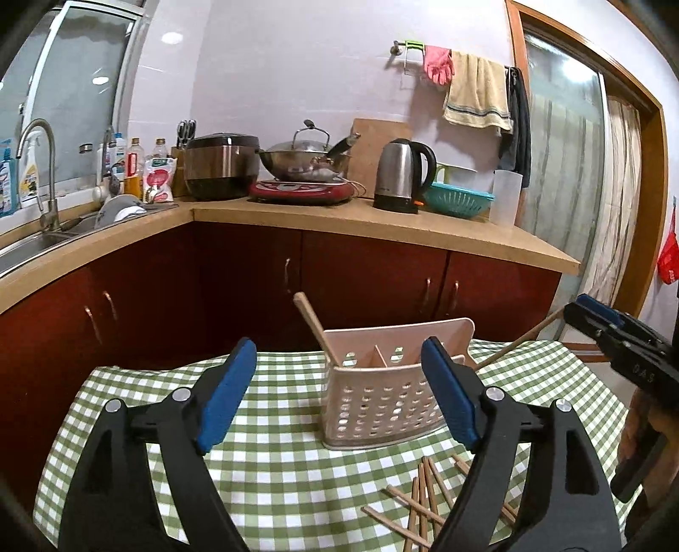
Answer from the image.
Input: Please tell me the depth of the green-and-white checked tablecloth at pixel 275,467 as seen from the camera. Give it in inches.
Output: The range from the camera to the green-and-white checked tablecloth at pixel 275,467 is 9.1 in.
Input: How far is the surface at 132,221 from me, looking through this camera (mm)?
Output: From the viewpoint of this photo, the surface at 132,221 is 498 mm away.
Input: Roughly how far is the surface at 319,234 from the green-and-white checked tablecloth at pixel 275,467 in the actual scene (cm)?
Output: The Euclidean distance from the surface at 319,234 to the green-and-white checked tablecloth at pixel 275,467 measures 51.1 cm.
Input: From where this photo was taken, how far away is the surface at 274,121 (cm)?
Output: From the lens, the surface at 274,121 is about 106.3 cm away.
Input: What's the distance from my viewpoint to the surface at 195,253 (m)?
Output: Relative to the camera, the surface at 195,253 sits at a depth of 0.722 m.
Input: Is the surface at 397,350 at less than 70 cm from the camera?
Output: yes
